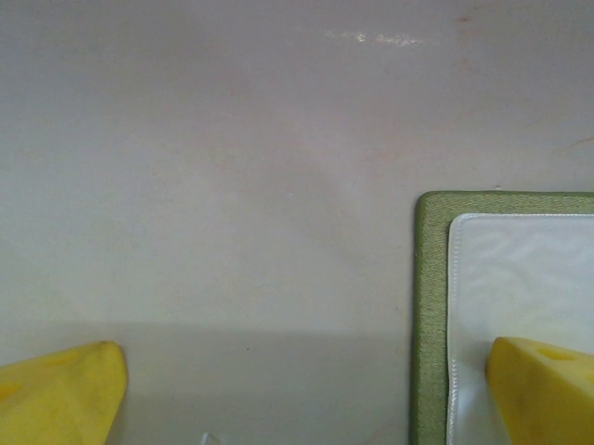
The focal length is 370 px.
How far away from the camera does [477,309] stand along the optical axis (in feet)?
0.320

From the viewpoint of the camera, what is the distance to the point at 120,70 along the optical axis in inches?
3.64

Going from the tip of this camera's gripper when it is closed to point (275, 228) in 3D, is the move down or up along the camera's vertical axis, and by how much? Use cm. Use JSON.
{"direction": "up", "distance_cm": 3.3}

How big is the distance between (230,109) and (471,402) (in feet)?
0.332

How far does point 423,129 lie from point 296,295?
5.5 centimetres

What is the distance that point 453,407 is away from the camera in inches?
3.86

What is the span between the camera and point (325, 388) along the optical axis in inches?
3.80

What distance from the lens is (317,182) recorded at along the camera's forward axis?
0.312ft

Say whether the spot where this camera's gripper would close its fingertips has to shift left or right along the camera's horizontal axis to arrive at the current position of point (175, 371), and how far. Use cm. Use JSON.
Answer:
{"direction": "left", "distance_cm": 3.3}

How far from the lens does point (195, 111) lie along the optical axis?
94 millimetres

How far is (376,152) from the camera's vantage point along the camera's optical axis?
0.096 metres

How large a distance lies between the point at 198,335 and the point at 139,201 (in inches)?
1.49

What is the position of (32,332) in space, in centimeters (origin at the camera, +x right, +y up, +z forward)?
(-6.8, -2.9, 9.3)

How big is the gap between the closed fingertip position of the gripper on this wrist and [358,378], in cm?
1.7

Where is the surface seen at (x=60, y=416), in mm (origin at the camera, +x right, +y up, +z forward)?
(-47, -39, 72)

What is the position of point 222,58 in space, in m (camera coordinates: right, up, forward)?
(-0.019, 0.042, 0.093)

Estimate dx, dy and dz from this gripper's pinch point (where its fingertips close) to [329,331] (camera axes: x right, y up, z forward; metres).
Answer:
(0.007, 0.006, 0.003)

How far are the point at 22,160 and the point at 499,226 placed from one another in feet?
0.412

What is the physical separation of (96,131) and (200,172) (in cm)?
2.9

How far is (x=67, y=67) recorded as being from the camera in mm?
92

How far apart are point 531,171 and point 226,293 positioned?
87mm

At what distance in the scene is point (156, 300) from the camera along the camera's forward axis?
0.094 m
